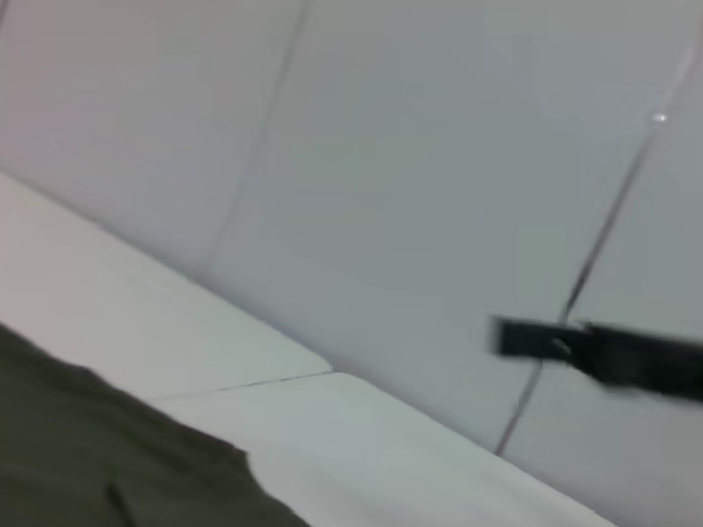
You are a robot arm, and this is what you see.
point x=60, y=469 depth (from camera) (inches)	19
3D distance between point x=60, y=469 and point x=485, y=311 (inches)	18
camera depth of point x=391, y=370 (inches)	35
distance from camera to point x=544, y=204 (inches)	32
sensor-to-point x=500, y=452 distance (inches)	32
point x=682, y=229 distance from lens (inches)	30
